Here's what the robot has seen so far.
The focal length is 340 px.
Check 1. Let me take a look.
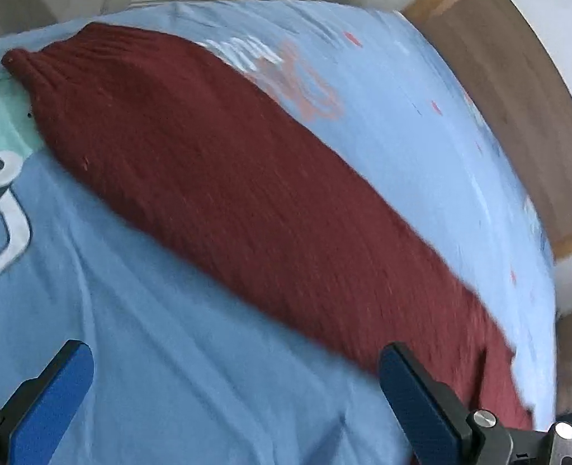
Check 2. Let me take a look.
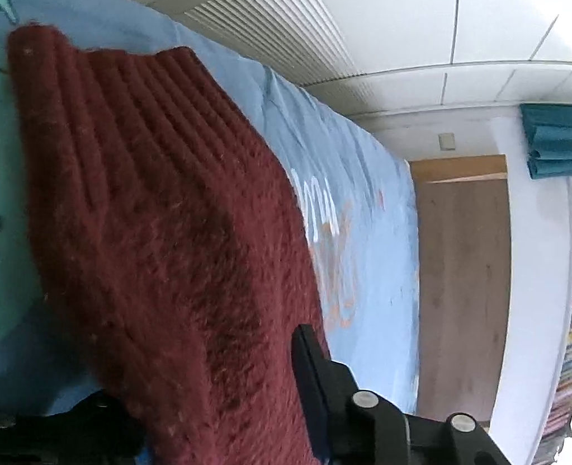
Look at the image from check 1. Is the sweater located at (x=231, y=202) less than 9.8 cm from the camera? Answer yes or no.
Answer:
No
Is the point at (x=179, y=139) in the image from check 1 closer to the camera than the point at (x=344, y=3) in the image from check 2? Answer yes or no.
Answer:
Yes
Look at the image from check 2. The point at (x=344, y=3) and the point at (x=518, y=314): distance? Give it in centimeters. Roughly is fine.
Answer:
170 cm
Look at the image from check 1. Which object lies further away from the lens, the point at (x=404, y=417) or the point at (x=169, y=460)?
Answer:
The point at (x=169, y=460)
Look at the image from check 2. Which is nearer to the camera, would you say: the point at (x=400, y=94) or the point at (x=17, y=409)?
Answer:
The point at (x=17, y=409)
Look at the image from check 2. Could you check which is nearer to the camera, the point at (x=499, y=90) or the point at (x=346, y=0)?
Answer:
The point at (x=346, y=0)
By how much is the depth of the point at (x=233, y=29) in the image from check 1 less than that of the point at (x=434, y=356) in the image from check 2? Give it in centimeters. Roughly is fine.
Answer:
132 cm
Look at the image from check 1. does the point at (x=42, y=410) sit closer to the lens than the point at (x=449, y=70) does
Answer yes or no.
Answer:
Yes
